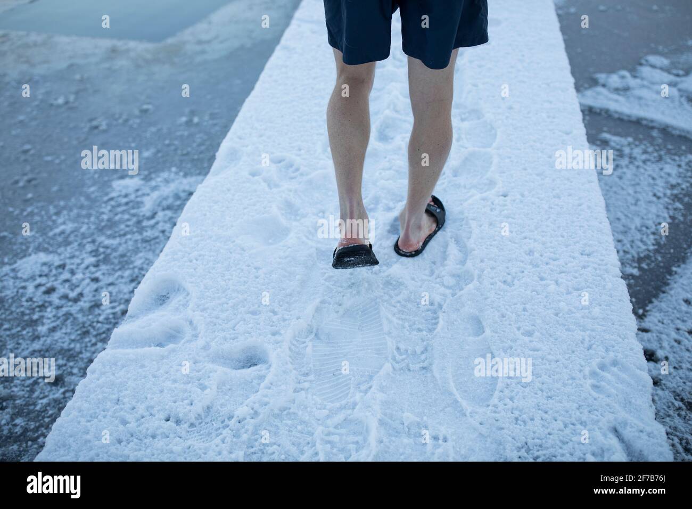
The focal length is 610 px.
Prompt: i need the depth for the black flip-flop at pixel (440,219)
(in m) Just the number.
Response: 1.68

